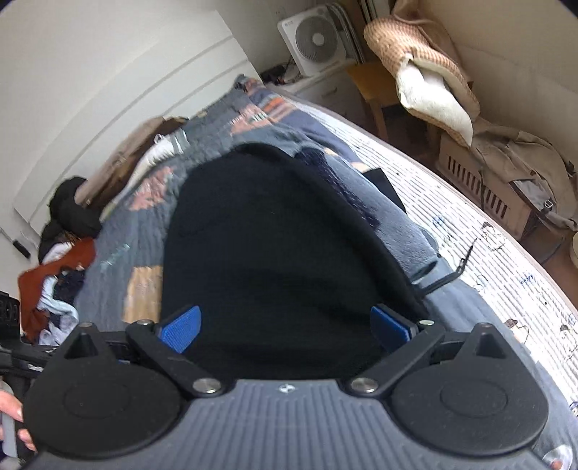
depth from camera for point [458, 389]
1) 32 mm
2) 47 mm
2) 47 mm
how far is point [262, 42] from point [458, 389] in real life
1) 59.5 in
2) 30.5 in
1) 59.5 in
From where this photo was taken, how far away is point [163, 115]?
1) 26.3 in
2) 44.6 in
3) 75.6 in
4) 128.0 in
2) 44.6 in
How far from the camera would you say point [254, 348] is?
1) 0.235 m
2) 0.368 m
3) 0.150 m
1) 0.235 m
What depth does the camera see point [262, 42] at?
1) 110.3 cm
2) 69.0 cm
1) 110.3 cm
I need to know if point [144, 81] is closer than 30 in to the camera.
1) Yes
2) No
2) No
